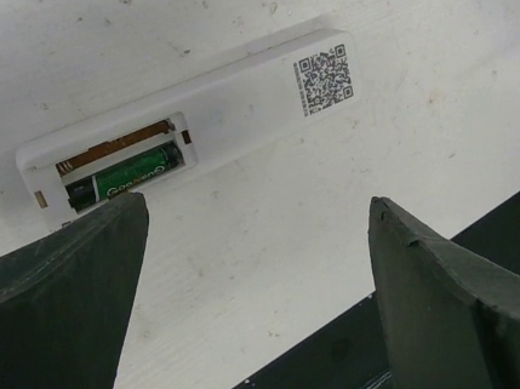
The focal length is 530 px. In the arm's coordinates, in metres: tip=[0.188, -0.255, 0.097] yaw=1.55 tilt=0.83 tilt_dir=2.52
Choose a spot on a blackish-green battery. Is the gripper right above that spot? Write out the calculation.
Blackish-green battery: pixel (115, 179)
Going straight down, the gripper lands at: (170, 153)
Offset right in the image ≈ -0.022 m
Offset up in the image ≈ -0.007 m
Image right, in the arm's axes = (cos(yaw), sin(yaw)) = (cos(1.55), sin(1.55)) = (0.021, 1.000)
Image up, in the arm's axes = (-sin(yaw), cos(yaw)) = (-1.000, 0.021)
Move = offset right × image right + offset up × image up = -0.022 × (0.021, 1.000) + (-0.007) × (-1.000, 0.021) = (0.007, -0.022) m
Goal = tip + move = (0.188, -0.255) + (0.007, -0.022) = (0.195, -0.277) m
Length of the move = √(0.007² + (-0.022)²) = 0.023 m
Lined up (within 0.02 m)? 0.023 ≥ 0.02, so no
